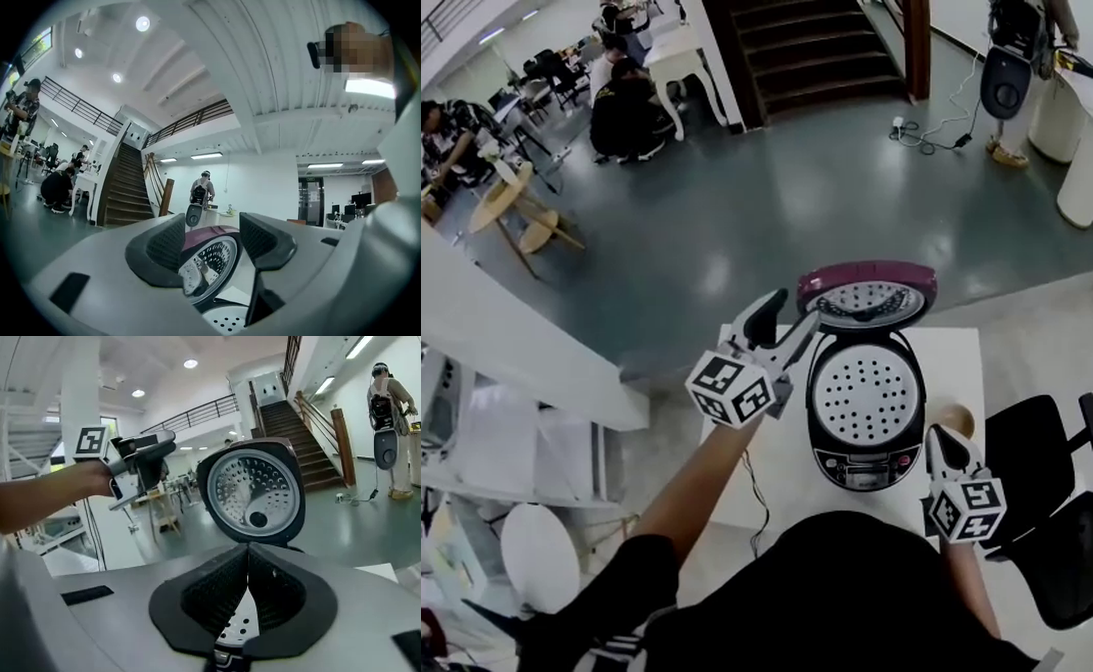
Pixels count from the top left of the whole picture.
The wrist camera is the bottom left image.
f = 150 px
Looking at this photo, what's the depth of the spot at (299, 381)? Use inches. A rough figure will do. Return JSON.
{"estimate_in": 96}
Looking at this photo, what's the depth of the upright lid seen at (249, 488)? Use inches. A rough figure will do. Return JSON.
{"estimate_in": 14}
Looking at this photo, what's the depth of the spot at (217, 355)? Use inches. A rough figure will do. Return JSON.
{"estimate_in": 187}
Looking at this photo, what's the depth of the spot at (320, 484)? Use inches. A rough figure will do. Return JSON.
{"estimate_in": 84}
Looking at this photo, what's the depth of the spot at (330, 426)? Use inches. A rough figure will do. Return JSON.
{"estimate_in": 73}
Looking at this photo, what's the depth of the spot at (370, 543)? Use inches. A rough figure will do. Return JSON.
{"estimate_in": 33}
